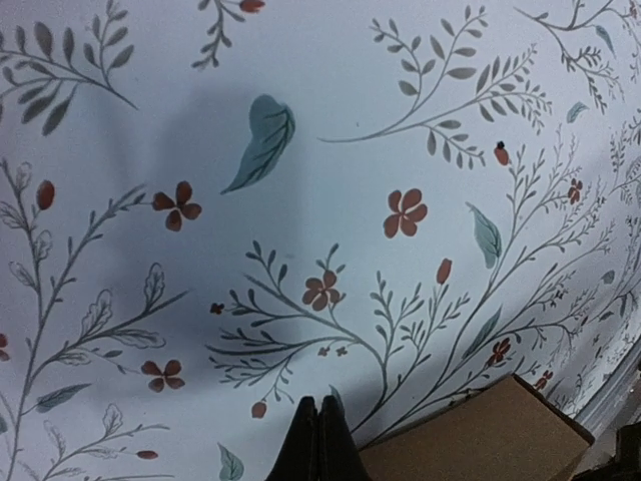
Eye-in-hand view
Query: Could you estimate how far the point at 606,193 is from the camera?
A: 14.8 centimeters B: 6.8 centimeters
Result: A: 14.8 centimeters
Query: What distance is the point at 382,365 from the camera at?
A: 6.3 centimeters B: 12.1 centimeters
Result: B: 12.1 centimeters
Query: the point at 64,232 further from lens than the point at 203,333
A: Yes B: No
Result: B: No
